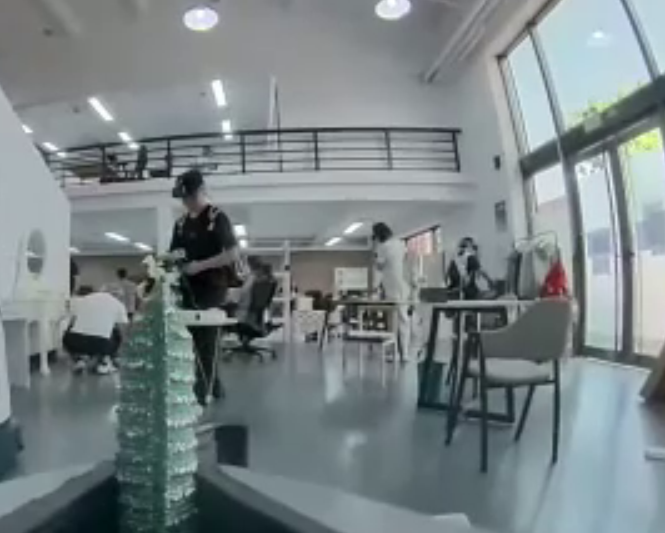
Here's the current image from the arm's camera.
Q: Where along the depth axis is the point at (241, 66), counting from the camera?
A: Looks like 593.9 cm.
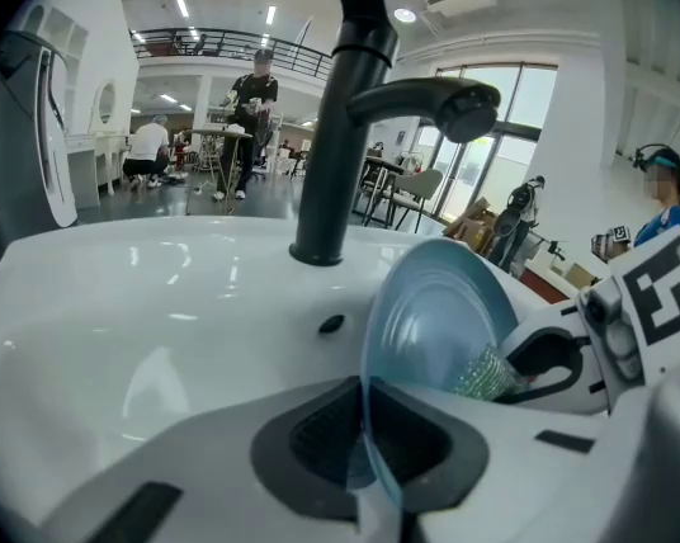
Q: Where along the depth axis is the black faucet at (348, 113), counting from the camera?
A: Looks like 10.7 cm.
